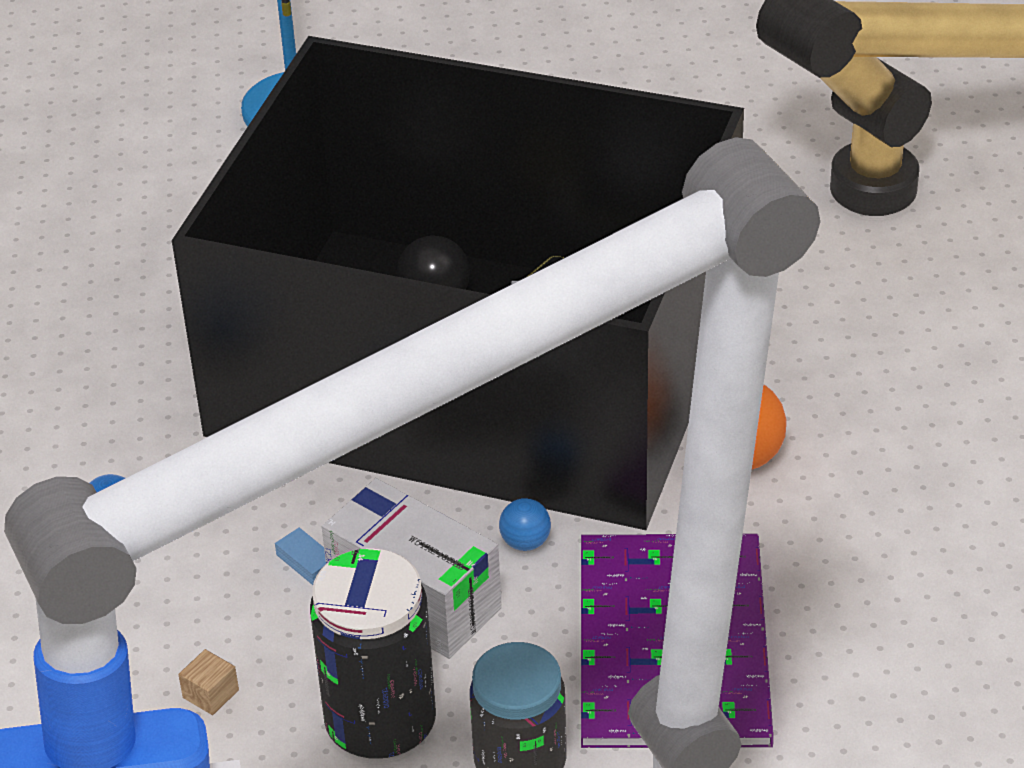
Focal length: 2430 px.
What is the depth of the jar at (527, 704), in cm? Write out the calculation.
Actual size: about 6.9 cm
Endpoints: (470, 706), (565, 704)
Apparent size = sqrt((565 - 470)^2 + (706 - 704)^2) = 95 px
Depth = focal length * actual size / apparent size = 2430 * 6.9 / 95 = 176.5 cm
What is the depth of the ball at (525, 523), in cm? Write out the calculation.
Actual size: about 4.1 cm
Endpoints: (525, 499), (525, 550)
Apparent size = 550 - 499 = 51 px
Depth = focal length * actual size / apparent size = 2430 * 4.1 / 51 = 195.4 cm
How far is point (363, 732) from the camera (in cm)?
182.1
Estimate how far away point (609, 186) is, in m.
2.17
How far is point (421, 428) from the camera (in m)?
2.02
